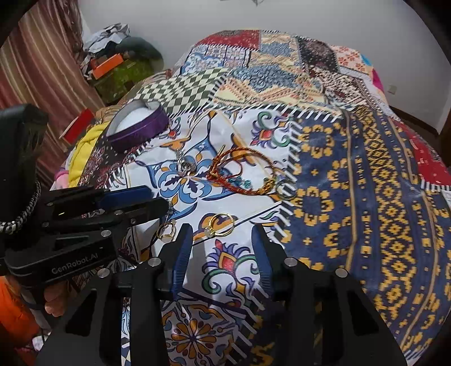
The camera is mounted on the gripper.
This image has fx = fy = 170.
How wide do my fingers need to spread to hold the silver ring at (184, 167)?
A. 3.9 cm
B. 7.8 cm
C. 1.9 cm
C. 1.9 cm
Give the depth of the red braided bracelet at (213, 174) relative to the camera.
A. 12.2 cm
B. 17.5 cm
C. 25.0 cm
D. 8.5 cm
B. 17.5 cm
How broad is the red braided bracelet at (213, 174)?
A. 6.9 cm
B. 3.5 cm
A. 6.9 cm
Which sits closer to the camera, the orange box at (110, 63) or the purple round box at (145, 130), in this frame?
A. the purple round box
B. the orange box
A. the purple round box
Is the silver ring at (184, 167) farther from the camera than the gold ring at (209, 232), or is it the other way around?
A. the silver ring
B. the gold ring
A. the silver ring
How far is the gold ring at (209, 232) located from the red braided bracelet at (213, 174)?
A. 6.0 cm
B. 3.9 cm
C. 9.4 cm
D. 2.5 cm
A. 6.0 cm
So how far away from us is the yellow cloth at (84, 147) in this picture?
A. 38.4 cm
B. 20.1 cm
A. 38.4 cm
